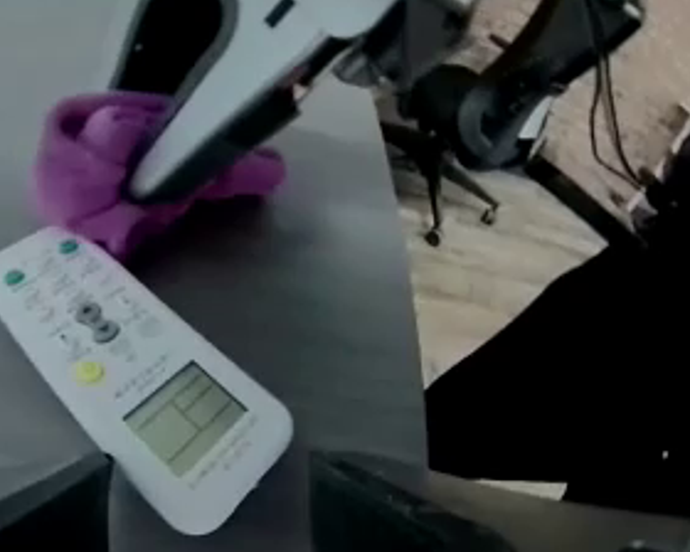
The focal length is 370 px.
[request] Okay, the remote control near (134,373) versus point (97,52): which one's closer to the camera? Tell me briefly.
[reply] It looks like the remote control near (134,373) is nearer.
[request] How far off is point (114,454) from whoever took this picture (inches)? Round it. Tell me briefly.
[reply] That's 3 inches.
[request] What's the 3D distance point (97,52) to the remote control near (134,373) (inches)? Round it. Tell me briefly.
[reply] That's roughly 15 inches.
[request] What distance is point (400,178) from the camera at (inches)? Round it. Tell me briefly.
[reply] Point (400,178) sits about 67 inches away.
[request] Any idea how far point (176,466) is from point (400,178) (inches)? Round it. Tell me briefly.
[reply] Close to 68 inches.
